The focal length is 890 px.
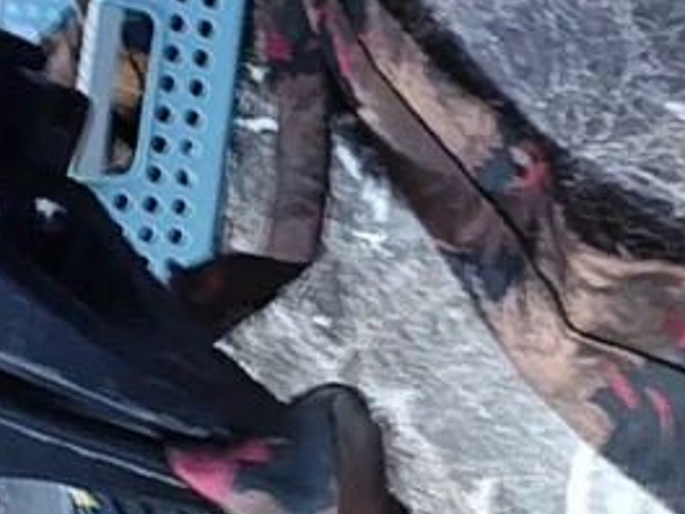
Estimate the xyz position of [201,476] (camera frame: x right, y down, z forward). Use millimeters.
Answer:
(-19, 31, 122)

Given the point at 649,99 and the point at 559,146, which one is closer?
the point at 649,99

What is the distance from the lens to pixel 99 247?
0.166 meters

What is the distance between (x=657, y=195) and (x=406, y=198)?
10.9 centimetres

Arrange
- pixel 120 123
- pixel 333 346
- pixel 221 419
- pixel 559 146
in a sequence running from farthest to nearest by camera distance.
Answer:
pixel 120 123 → pixel 333 346 → pixel 559 146 → pixel 221 419

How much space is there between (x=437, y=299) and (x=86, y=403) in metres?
0.183

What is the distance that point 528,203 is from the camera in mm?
259

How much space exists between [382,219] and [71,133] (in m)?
0.166

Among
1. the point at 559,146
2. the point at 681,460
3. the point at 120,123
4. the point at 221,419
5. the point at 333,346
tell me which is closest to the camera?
the point at 221,419

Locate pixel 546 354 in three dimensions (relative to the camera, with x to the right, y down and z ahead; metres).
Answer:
(0.059, 0.029, 0.253)

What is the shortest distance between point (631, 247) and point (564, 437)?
0.058m

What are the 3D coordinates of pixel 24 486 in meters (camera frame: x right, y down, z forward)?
(-0.276, 0.211, 0.742)

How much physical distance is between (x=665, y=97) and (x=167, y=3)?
0.845 ft

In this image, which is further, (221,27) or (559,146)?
(221,27)

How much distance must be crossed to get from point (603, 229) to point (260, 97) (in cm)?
21.9

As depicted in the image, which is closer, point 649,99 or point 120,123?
point 649,99

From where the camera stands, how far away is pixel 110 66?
0.381 meters

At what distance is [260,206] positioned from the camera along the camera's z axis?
0.411 m

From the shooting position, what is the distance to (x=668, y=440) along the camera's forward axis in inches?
8.43

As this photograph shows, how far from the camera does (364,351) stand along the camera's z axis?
1.091 feet

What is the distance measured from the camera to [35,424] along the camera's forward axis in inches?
5.07

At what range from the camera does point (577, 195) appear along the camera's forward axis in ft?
0.815

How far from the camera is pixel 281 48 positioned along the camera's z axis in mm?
388
